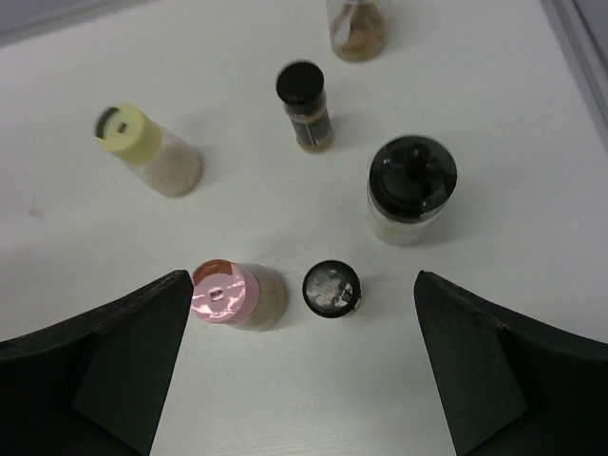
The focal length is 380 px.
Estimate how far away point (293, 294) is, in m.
0.37
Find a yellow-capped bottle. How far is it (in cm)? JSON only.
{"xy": [167, 165], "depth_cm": 36.5}
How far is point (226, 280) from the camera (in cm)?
27.2
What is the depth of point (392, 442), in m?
0.32
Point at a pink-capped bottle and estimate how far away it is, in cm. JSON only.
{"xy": [243, 296], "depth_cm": 26.7}
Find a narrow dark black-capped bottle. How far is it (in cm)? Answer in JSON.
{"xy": [300, 81], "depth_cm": 30.5}
